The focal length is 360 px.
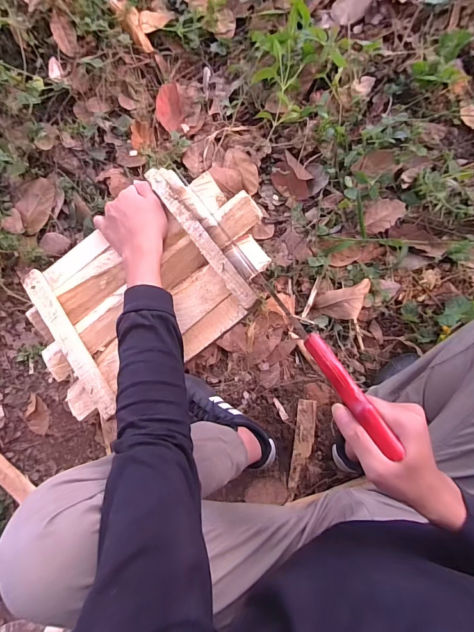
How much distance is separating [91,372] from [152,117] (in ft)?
2.089

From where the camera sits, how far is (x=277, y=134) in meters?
0.801

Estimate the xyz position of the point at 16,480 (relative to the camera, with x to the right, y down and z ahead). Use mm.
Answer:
(-496, 369, 809)

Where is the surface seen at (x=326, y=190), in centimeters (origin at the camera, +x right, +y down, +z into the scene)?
(19.3, -27.0, 77.7)

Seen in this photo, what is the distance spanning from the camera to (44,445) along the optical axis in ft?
2.751

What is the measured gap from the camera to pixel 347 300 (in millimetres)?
729

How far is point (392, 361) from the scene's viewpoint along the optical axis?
29.44 inches

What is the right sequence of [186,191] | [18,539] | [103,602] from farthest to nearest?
[186,191] > [18,539] > [103,602]

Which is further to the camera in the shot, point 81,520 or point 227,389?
point 227,389

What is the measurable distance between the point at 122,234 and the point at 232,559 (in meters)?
0.428

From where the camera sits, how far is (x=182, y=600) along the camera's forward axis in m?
0.261

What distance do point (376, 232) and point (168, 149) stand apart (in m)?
0.488

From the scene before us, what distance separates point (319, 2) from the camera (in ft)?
2.721

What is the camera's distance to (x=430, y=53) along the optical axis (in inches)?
29.22

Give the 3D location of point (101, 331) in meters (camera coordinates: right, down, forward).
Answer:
(-0.198, 0.022, 0.527)

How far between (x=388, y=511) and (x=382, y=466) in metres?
0.191

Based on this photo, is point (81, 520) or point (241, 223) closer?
point (81, 520)

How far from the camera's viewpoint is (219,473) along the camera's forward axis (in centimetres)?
57.8

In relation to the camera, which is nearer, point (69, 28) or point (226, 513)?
point (226, 513)

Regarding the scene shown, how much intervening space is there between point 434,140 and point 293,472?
0.761 metres

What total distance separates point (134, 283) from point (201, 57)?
26.70 inches

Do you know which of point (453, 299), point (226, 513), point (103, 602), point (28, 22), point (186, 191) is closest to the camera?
point (103, 602)

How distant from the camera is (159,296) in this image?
48.1 centimetres
